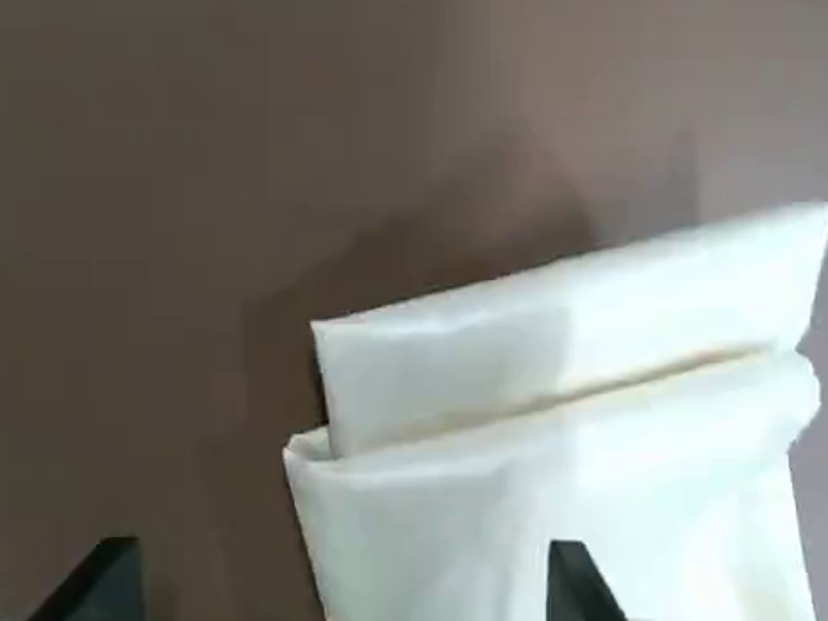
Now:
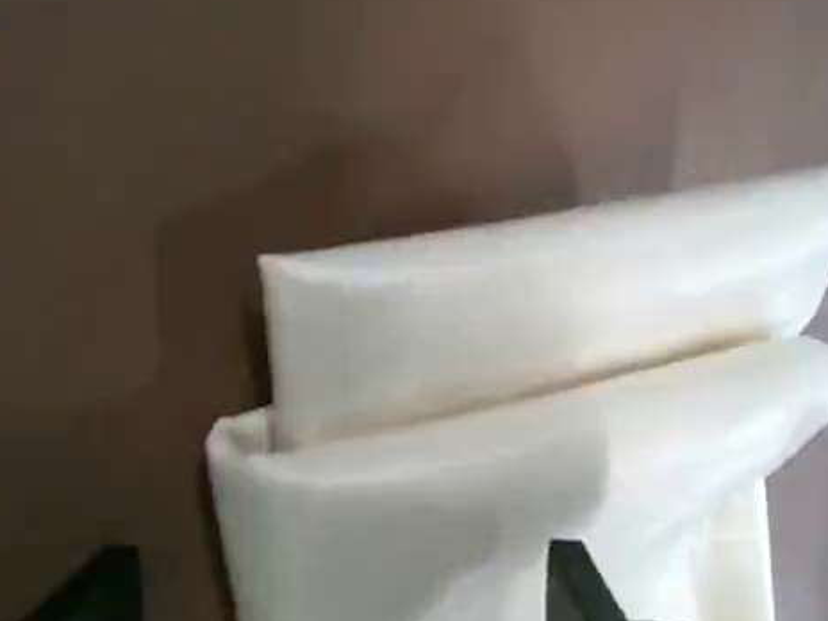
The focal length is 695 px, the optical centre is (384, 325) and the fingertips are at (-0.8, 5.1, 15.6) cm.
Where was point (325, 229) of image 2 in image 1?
[376, 290]
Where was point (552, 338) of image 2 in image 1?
[550, 364]
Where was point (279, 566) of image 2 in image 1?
[337, 539]
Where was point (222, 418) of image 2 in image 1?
[294, 435]
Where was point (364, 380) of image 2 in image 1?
[392, 405]
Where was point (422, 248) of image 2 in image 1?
[437, 304]
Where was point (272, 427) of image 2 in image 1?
[330, 440]
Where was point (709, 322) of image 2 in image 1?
[692, 344]
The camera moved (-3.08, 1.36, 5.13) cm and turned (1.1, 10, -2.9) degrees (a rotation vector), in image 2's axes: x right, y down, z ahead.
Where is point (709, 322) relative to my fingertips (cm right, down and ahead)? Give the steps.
Same point in image 1: (692, 344)
Lens distortion: small
Corrected for the turn = (692, 344) rotated by (-1.1, -10, 2.9) degrees = (555, 368)
Disparity in x = 555 - 709 = -154 px
Pixels from centre = 555 - 384 = 171 px
Depth = (focal length * move right - pixels from centre * move ahead) / disparity = (695 * (-3.08) - 171 * 5.13) / (-154) = (-2140.6 - 877.23) / (-154) = -3017.83 / (-154) = 19.6 cm
Right of the camera = (x - centre x) * depth / focal length = (709 - 384) * 19.6 / 695 = 9.2 cm
Down from the camera = (y - centre y) * depth / focal length = (322 - 325) * 19.6 / 695 = -0.1 cm
Offset = (right, down, depth) - fingertips = (9.2, -0.1, 19.6) - (-0.8, 5.1, 15.6) = (10.0, -5.2, 4.0) cm
Would closing now pinch that exact spot? no
